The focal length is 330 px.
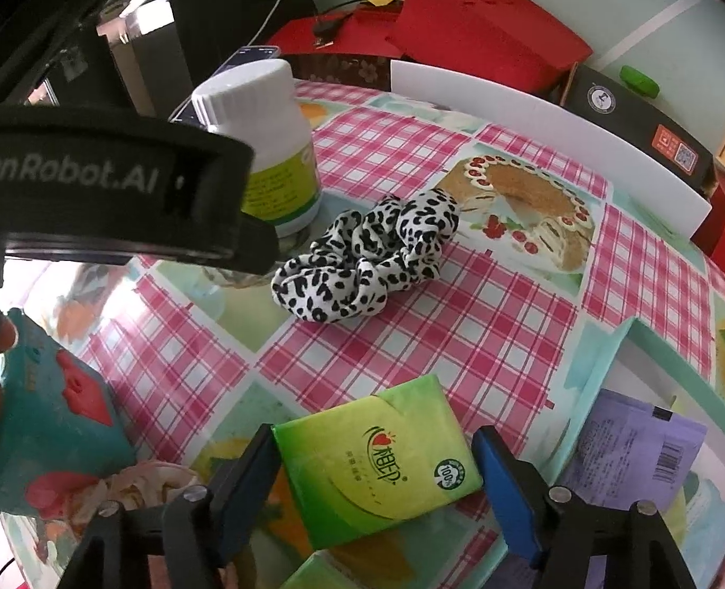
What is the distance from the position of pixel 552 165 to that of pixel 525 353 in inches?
7.24

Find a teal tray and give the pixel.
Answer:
(617, 360)

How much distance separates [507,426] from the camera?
120mm

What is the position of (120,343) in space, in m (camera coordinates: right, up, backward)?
(-0.151, -0.024, -0.160)

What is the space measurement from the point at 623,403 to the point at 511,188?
16.3 centimetres

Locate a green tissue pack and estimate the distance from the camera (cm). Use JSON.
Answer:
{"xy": [376, 457], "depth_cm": 9.5}

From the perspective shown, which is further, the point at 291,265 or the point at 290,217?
the point at 290,217

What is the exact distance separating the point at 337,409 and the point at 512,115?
13.44 inches

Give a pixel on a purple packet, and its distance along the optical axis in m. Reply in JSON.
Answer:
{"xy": [627, 453], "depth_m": 0.084}

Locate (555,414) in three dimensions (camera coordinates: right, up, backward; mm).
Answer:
(87, -51, -120)

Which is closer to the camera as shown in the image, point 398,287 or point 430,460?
point 430,460

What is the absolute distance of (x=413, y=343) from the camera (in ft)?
0.479

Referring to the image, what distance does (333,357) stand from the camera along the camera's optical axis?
14.5 cm

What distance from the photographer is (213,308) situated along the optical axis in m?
0.166

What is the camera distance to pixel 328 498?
89 millimetres

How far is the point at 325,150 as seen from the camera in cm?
24.8

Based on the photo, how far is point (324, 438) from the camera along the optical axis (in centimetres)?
10.0

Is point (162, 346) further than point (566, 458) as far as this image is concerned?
Yes

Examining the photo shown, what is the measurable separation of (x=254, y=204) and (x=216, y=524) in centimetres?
15.2

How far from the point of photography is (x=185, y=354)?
0.151m
